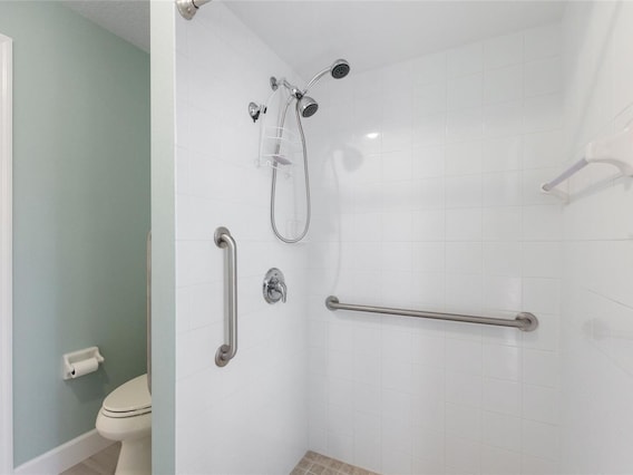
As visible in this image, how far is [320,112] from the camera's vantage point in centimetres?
178

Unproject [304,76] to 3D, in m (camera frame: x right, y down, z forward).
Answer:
(-0.07, -0.92, 1.78)

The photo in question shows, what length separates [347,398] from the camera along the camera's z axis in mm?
1721

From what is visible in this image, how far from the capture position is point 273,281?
58.6 inches

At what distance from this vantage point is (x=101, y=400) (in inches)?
71.2

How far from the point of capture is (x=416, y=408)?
157cm

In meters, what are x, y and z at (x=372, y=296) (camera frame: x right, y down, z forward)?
(0.30, 0.31, 1.66)

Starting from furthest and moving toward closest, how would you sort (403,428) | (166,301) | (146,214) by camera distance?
(146,214) > (403,428) > (166,301)

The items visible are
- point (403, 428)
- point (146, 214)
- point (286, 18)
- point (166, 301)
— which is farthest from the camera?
point (146, 214)

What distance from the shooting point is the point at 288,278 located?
5.37ft

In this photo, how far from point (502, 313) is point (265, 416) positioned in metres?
1.18

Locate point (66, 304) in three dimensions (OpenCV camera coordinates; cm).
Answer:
(-132, 36, 163)

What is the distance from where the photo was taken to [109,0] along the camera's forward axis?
1.57 metres

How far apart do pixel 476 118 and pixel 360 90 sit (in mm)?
603

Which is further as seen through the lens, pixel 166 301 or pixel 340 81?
pixel 340 81

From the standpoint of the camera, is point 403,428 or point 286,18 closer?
point 286,18

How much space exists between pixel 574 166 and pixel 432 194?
73 centimetres

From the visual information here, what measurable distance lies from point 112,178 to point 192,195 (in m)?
1.13

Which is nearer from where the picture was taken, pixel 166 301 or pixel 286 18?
pixel 166 301

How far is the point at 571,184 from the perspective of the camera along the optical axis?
1.18 m

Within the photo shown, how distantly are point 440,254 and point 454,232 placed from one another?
12cm

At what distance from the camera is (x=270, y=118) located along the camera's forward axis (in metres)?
1.50

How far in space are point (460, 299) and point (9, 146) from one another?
221cm
